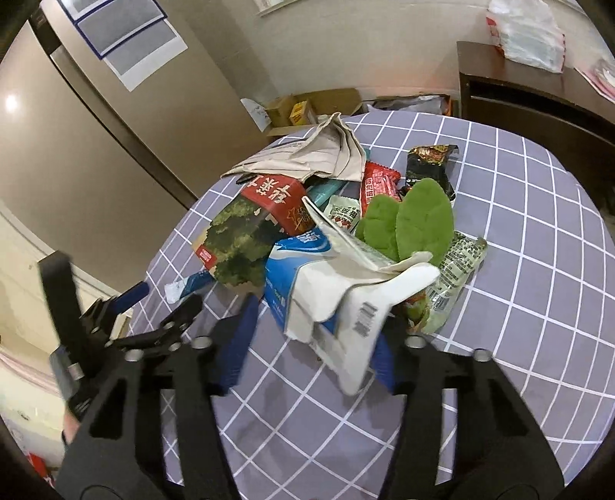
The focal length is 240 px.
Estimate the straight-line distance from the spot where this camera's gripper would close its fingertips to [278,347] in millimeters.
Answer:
60

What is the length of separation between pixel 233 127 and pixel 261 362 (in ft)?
3.18

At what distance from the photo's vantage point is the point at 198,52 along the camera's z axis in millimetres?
634

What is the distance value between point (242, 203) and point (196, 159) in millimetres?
758

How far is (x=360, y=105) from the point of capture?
36.77 inches

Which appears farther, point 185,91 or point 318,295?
point 185,91

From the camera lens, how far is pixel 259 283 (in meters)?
0.18

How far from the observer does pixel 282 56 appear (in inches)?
37.84

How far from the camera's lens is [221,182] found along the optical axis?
12.60 inches

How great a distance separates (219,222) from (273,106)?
1145 mm

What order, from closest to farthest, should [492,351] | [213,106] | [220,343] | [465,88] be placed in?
1. [220,343]
2. [492,351]
3. [465,88]
4. [213,106]

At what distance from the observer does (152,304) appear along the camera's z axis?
0.25 meters

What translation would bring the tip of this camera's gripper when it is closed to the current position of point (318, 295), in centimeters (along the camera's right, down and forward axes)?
(0.3, -0.8, -1.3)

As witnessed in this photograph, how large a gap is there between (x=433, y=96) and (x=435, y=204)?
813mm

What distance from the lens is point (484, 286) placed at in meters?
0.12

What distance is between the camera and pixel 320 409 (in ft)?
0.41

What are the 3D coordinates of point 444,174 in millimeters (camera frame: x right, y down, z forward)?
(107, -51, 163)

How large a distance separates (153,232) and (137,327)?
1.941ft

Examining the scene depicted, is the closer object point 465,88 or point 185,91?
point 465,88

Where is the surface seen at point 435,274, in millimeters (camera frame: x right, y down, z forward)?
(56, 16, 94)

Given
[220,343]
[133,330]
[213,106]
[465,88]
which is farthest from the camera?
[213,106]

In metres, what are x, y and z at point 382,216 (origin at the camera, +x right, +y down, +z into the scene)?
(0.045, -0.013, 0.140)

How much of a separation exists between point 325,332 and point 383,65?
1.09 meters

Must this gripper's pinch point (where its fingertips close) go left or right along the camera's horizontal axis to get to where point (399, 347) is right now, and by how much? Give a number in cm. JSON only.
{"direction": "right", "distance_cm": 3.1}

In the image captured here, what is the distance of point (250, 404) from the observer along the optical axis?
0.468 ft

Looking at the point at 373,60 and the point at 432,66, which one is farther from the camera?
the point at 373,60

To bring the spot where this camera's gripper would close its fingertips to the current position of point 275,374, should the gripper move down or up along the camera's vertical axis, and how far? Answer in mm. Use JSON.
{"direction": "down", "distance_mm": 62}
